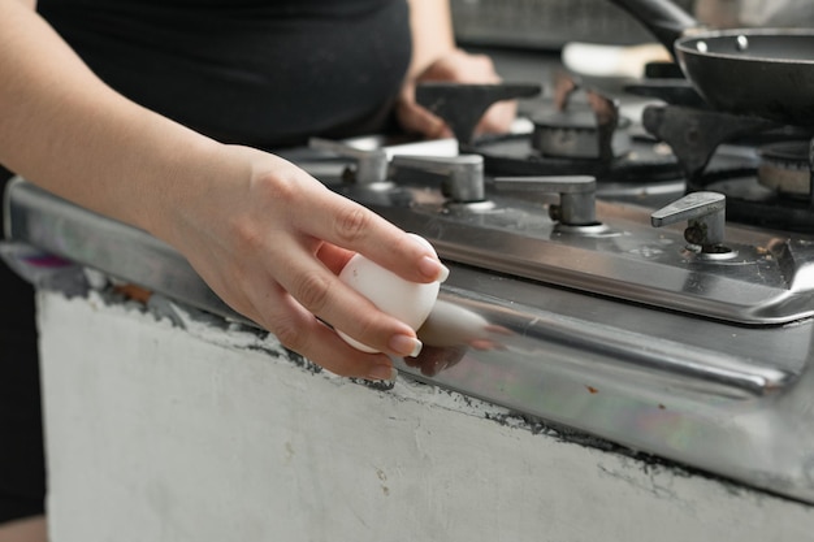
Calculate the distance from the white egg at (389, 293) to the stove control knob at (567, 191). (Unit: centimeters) 14.6
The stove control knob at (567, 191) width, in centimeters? 2.4
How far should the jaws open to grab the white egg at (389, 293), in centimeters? 4.7
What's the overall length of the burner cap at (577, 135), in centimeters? 6.4
